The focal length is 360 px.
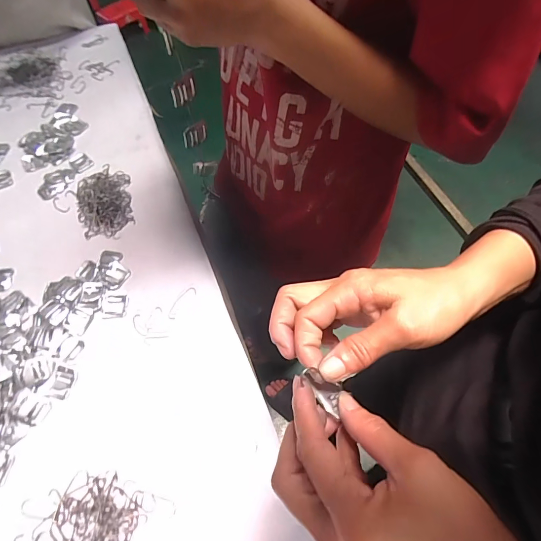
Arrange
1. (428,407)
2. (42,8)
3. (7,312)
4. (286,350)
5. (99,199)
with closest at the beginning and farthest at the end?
(286,350) → (428,407) → (7,312) → (99,199) → (42,8)

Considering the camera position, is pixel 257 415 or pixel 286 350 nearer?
pixel 286 350

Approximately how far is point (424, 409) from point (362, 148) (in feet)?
0.940

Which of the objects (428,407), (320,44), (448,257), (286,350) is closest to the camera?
(286,350)

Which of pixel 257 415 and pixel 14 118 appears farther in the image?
pixel 14 118

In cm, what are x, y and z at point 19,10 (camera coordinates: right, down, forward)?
(-47.2, -48.9, 67.8)

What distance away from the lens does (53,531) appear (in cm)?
34.5

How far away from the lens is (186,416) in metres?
0.398

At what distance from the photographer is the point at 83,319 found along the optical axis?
45.2 centimetres

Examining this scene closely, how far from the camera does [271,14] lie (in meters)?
0.267

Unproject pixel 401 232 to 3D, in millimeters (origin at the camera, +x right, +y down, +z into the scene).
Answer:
(538, -156, 1484)

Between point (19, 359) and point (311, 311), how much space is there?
37.4 cm

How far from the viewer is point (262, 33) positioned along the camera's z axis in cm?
27.8

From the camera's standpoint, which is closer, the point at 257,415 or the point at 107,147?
the point at 257,415

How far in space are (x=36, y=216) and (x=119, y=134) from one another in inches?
7.87

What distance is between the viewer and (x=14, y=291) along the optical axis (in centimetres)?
47.4

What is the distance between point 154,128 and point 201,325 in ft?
1.268

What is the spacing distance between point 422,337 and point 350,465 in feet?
0.284

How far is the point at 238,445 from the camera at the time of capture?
38.0 centimetres

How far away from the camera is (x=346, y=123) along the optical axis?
0.397 meters

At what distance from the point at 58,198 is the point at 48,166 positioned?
0.071 m

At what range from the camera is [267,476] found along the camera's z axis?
0.361 m

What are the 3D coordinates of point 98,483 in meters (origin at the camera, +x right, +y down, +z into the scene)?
(-0.174, 0.216, 0.364)
